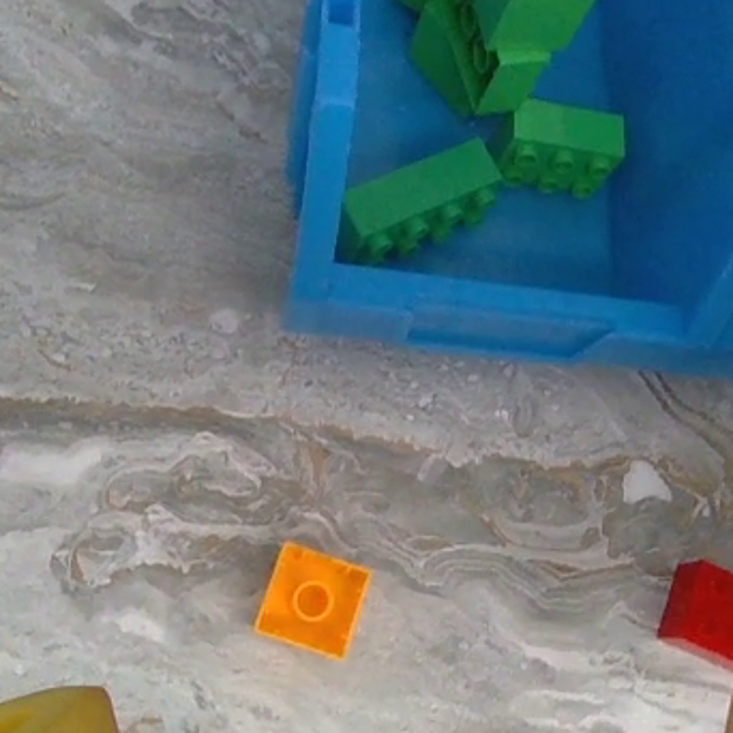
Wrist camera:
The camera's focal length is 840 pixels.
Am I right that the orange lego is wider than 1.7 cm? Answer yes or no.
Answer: yes
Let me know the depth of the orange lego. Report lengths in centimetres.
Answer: 28.5
